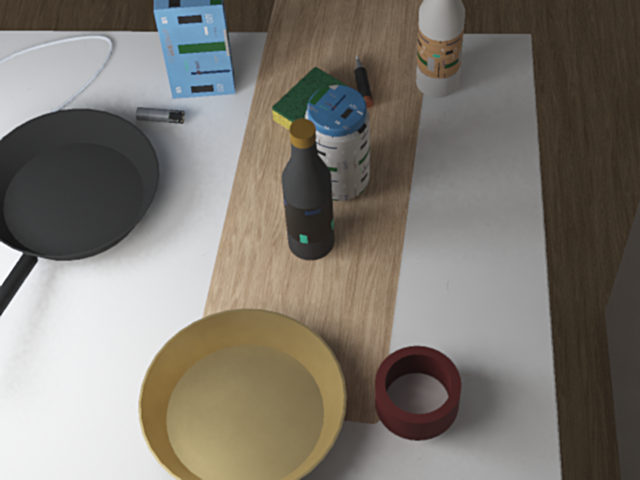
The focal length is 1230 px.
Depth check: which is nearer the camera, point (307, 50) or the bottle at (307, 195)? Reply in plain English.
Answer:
The bottle at (307, 195) is closer.
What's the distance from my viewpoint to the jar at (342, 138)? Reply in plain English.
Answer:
Roughly 1.50 m from the viewpoint.
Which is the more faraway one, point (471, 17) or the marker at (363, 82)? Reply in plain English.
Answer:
It would be point (471, 17).
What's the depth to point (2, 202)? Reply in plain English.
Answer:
About 1.62 m from the camera.
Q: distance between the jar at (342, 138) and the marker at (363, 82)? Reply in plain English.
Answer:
approx 0.22 m
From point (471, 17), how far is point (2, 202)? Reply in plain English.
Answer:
About 1.55 m, straight-line.
